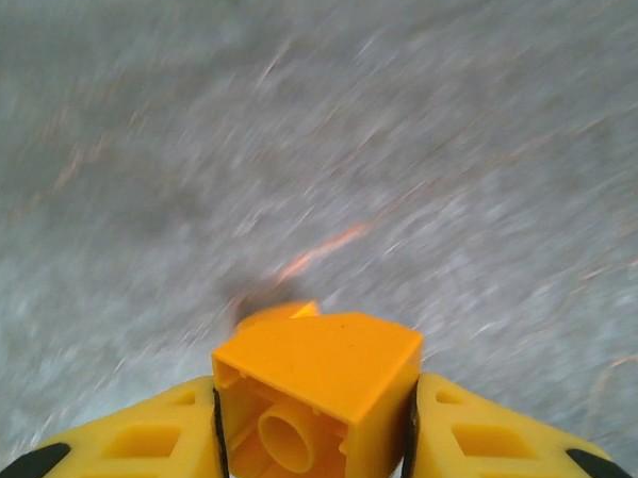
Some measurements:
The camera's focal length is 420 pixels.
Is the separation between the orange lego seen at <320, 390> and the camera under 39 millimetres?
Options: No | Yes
No
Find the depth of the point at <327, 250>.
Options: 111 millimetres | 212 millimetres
212 millimetres
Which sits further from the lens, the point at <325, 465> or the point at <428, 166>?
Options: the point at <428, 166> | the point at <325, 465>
the point at <428, 166>
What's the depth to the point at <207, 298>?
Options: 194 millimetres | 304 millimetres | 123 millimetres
194 millimetres
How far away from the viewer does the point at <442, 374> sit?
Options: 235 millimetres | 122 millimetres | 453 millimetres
235 millimetres
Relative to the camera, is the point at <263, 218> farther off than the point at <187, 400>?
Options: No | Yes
Yes
